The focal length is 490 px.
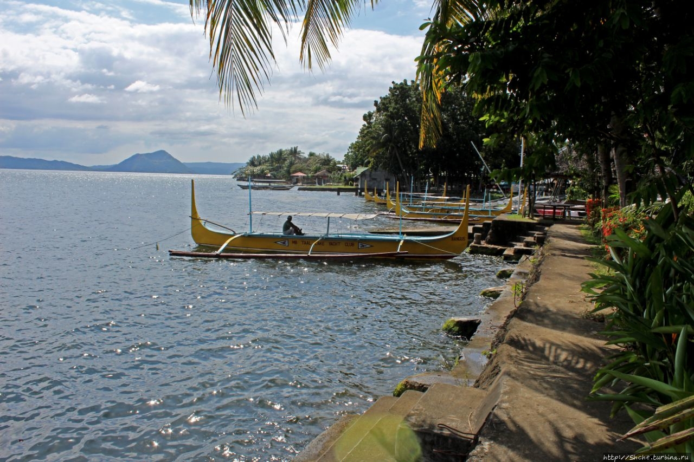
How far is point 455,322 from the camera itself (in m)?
9.69

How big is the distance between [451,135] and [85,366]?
4715 centimetres

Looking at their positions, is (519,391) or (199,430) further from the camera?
(199,430)

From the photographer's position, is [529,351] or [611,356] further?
[529,351]

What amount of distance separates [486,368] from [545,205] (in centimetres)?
2400

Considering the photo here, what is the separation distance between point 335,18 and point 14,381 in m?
7.85

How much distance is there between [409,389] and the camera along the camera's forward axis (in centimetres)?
594

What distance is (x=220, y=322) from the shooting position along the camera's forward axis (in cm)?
1119

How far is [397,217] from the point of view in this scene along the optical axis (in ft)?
113

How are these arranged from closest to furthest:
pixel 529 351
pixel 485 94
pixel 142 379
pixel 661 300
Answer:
1. pixel 661 300
2. pixel 529 351
3. pixel 485 94
4. pixel 142 379

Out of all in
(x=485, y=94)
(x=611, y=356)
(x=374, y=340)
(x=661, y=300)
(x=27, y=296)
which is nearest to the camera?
(x=661, y=300)

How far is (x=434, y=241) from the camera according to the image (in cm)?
1800

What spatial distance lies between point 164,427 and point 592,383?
17.7ft

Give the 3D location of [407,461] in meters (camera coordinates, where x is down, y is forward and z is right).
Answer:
(1.75, 3.70, 0.46)

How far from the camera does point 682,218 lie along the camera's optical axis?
3.62 metres

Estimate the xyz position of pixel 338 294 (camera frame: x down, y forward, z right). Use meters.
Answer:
(1.79, 13.65, -0.25)

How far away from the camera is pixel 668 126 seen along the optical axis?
4.01 meters

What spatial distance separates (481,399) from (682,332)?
1996mm

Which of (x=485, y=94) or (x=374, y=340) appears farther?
(x=374, y=340)

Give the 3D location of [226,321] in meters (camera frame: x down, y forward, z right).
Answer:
(2.09, 11.27, -2.79)

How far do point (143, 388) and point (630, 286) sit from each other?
23.4 ft

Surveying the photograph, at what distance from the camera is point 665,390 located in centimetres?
227

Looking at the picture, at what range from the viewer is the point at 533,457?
3027 millimetres
